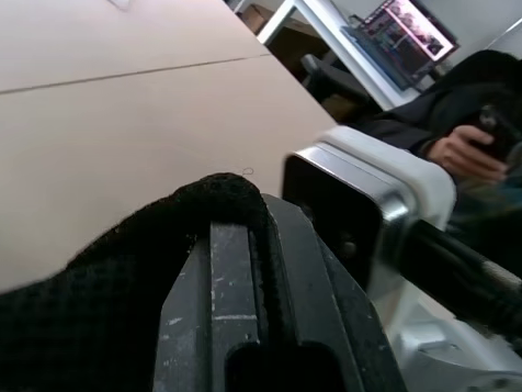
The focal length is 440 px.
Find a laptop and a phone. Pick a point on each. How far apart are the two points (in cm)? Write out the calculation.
Laptop: pixel (400, 37), depth ≈ 148.0 cm
Phone: pixel (498, 153), depth ≈ 72.5 cm
Gap in the image plane ≈ 47.1 cm
Depth gap = 148.0 - 72.5 = 75.5 cm
Total distance = sqrt(gap in the image plane^2 + depth gap^2) = sqrt(47.1^2 + 75.5^2) = 89.0 cm
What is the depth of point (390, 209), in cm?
11.5
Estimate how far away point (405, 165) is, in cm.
12.1
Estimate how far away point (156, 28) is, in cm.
45.1
